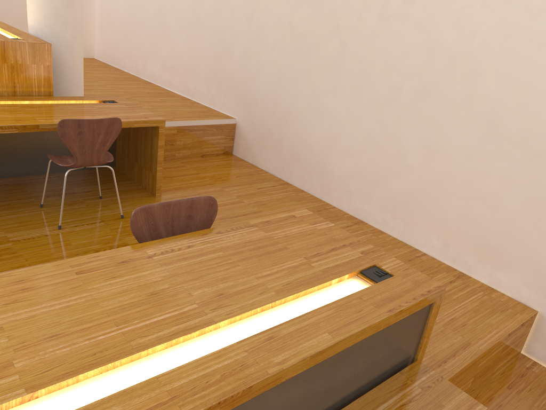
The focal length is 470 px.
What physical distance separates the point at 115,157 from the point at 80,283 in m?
2.83

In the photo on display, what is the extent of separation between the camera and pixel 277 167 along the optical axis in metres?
4.47

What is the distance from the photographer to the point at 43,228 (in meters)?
2.93

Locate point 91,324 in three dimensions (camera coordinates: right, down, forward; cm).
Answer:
(-48, 32, 126)

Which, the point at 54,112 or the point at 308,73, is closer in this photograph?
the point at 54,112

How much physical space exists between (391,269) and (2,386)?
1292 mm

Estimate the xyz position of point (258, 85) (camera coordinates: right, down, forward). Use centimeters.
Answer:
(-14, -113, 450)

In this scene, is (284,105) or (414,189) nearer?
(414,189)

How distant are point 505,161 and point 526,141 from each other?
17cm

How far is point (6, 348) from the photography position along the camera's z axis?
1.14m

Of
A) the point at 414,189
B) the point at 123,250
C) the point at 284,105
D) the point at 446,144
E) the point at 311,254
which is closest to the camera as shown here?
the point at 123,250

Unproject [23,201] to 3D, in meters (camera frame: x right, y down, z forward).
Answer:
(-1.70, -0.02, 3.23)

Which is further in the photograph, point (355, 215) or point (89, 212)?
point (355, 215)

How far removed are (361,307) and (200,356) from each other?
1.84ft

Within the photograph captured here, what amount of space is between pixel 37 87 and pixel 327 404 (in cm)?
317

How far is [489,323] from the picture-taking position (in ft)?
8.73

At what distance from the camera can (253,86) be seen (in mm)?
4554

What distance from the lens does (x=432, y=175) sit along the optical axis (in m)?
3.27

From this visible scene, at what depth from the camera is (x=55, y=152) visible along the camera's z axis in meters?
3.72

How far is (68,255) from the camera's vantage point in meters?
2.68

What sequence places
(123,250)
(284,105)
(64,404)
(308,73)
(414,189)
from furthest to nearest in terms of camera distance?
(284,105), (308,73), (414,189), (123,250), (64,404)

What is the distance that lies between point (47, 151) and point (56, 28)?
103 centimetres

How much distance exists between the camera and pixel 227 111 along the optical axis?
16.2ft
